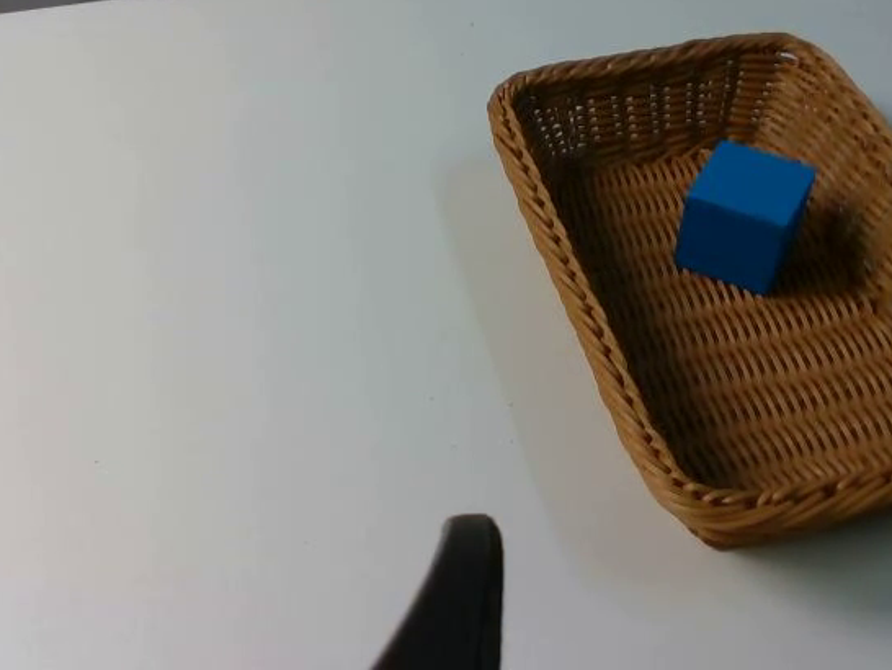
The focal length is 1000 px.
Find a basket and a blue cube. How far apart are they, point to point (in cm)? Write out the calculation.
Basket: at (807, 407), depth ≈ 47.9 cm
Blue cube: at (745, 203), depth ≈ 49.7 cm
Difference across the image ≈ 10.2 cm
Depth difference = 49.7 - 47.9 = 1.8 cm
Straight-line distance = √(difference across the image² + depth difference²) = √(10.2² + 1.8²) = 10.4 cm
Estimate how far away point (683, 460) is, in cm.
46.1
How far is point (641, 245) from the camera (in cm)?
55.6
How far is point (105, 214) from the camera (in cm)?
59.9
